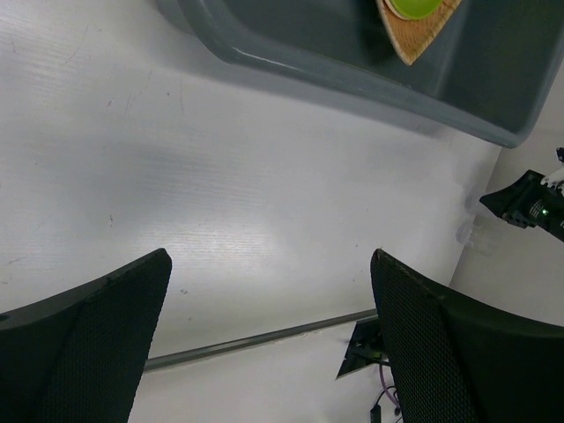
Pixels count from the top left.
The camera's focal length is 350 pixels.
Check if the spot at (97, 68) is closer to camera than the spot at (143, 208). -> Yes
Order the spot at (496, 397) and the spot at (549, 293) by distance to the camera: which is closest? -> spot at (496, 397)
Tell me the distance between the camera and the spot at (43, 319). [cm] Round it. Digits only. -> 7
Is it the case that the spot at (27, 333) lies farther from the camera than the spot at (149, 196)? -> No
